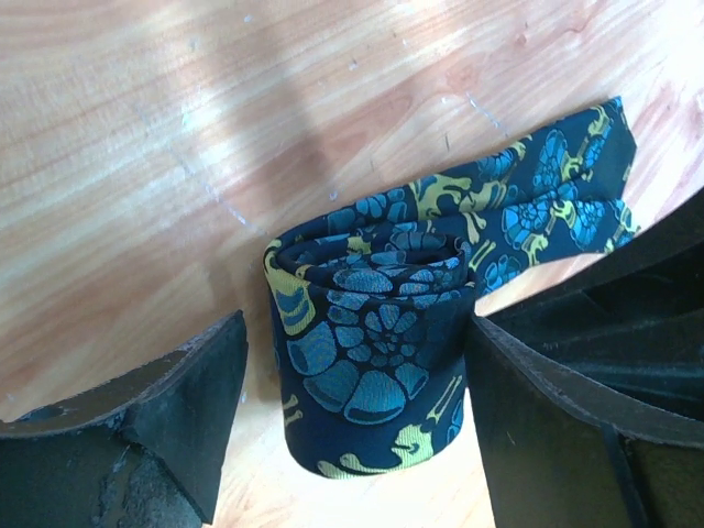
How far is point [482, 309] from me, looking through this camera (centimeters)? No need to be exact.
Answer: 24
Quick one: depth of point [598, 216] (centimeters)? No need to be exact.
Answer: 28
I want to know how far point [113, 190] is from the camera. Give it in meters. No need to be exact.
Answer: 0.12
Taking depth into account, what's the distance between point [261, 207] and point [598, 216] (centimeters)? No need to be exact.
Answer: 22
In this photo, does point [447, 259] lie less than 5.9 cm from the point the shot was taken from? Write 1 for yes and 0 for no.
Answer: 0
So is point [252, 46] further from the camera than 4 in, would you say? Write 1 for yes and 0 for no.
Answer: 1
